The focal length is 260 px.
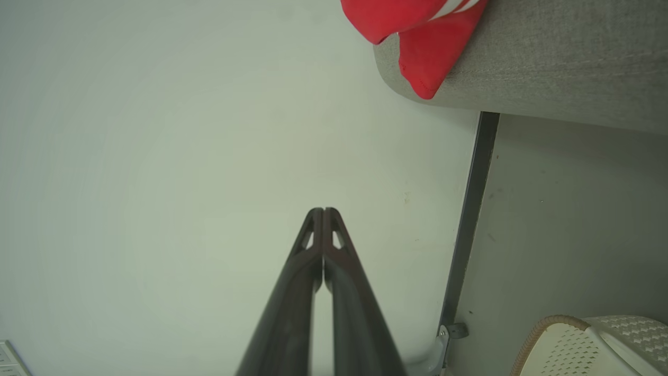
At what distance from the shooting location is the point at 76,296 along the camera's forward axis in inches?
23.12

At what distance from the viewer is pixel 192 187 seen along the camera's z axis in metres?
0.552

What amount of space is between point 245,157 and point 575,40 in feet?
1.687

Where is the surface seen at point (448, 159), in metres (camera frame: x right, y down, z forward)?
(0.267, -0.068, 0.616)

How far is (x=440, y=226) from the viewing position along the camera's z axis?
2.239 ft

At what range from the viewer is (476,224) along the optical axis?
686 millimetres

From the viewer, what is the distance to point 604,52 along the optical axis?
0.406 ft

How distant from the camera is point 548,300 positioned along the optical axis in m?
0.488

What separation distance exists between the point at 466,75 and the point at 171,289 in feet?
2.432

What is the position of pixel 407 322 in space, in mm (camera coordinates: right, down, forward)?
(234, 428, 800)

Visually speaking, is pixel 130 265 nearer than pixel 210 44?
No

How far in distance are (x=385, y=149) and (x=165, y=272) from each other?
59.3 cm

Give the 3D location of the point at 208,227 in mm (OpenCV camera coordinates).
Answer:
(-286, 90, 591)

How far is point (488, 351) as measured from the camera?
2.171 ft

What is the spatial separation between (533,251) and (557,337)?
0.189 metres

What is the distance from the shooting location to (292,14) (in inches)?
18.40

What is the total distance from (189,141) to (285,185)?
0.674 ft

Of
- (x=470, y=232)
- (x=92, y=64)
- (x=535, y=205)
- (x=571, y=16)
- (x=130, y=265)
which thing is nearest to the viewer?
(x=571, y=16)

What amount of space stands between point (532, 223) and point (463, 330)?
1.397ft

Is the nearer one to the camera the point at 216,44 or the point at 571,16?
the point at 571,16

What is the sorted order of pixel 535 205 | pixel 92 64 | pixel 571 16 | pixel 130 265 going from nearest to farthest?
1. pixel 571 16
2. pixel 92 64
3. pixel 535 205
4. pixel 130 265

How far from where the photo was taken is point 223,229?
0.598 metres

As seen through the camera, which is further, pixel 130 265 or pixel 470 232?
pixel 470 232
